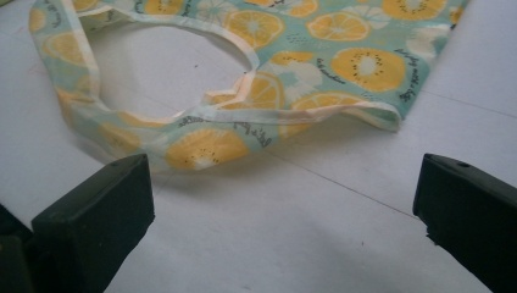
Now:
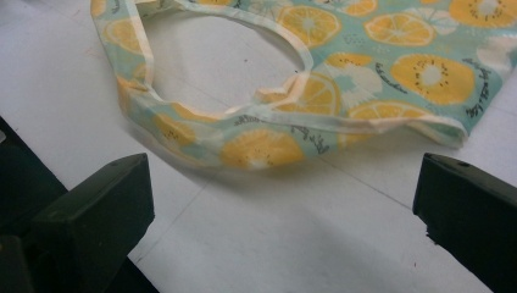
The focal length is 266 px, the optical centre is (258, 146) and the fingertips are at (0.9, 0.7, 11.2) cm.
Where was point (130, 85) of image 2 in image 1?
[72, 97]
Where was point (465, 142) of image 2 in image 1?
[401, 124]
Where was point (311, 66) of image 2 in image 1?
[257, 66]
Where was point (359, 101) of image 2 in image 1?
[301, 95]
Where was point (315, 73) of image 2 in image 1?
[260, 72]
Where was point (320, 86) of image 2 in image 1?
[265, 83]
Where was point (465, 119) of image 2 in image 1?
[399, 103]
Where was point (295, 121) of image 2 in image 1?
[238, 117]
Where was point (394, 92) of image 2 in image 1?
[333, 83]
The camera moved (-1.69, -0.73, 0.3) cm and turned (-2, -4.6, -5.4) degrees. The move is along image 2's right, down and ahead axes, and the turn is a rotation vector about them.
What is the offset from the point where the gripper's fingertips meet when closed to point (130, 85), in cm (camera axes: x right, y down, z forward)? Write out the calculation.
Match in image 1: (72, 97)
Lens distortion: small
Without the rotation = (72, 97) rotated by (2, 4.6, 5.4) degrees = (106, 74)
Shift in x = 106 - 130 = -24 px
Pixels from centre = 106 - 258 = -152 px
Depth = (focal length · move right - pixels from centre · move ahead) / shift = (266 · (-1.69) - (-152) · 0.3) / (-24) = (-449.54 - (-45.6)) / (-24) = -403.94 / (-24) = 16.8 cm
Right of the camera = (x - centre x) · depth / focal length = (130 - 258) · 16.8 / 266 = -8.1 cm
Down from the camera = (y - centre y) · depth / focal length = (85 - 146) · 16.8 / 266 = -3.9 cm
From the fingertips = (right, down, depth) - fingertips = (-8.1, -3.9, 16.8) - (0.9, 0.7, 11.2) = (-9.0, -4.6, 5.6) cm
Between the fingers? no
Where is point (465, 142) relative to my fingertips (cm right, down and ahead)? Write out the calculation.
Match in image 1: (401, 124)
Lens distortion: small
Without the rotation = (401, 124) rotated by (2, 4.6, 5.4) degrees = (432, 129)
Shift in x = 432 - 465 = -33 px
Pixels from centre = 432 - 258 = 174 px
Depth = (focal length · move right - pixels from centre · move ahead) / shift = (266 · (-1.69) - 174 · 0.3) / (-33) = (-449.54 - 52.2) / (-33) = -501.74 / (-33) = 15.2 cm
Right of the camera ≈ 12.0 cm
Down from the camera ≈ -0.2 cm
From the fingertips = (right, down, depth) - fingertips = (12.0, -0.2, 15.2) - (0.9, 0.7, 11.2) = (11.1, -0.9, 4.0) cm
Between the fingers? no
